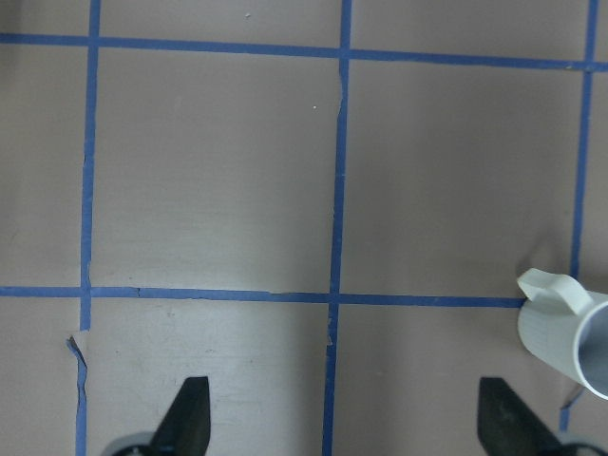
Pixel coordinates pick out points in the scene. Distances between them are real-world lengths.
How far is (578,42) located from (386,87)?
0.197m

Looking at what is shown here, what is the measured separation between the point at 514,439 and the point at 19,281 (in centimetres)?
44.4

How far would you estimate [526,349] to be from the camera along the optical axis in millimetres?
439

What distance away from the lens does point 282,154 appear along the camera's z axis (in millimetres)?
424

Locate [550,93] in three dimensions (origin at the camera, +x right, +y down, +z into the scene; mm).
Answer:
(240, -134, 433)

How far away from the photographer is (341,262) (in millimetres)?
429

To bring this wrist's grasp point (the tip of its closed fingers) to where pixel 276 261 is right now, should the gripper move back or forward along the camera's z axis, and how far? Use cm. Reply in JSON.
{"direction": "forward", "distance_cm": 26.6}

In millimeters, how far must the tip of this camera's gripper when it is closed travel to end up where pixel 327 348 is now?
277

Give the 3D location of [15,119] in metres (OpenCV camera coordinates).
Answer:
(-0.274, -0.104, 0.413)

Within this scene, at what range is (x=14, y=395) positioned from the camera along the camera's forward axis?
0.420 metres

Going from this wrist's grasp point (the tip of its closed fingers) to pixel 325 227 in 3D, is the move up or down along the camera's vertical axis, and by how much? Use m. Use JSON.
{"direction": "up", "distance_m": 0.060}

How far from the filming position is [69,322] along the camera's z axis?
42.0 centimetres

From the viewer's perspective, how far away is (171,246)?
42.2cm

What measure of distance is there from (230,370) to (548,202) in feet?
1.160

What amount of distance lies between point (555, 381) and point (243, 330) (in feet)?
1.037

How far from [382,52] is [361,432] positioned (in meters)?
0.372

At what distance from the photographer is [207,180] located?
42.2cm

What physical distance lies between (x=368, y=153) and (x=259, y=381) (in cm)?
24.5

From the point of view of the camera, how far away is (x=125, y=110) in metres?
0.417

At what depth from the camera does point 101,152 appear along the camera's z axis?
41.7 cm

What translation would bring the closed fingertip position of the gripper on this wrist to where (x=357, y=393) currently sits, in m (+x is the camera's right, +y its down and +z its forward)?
(0.038, 0.104, 0.273)

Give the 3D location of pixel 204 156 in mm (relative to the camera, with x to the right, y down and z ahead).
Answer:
(-97, -70, 421)
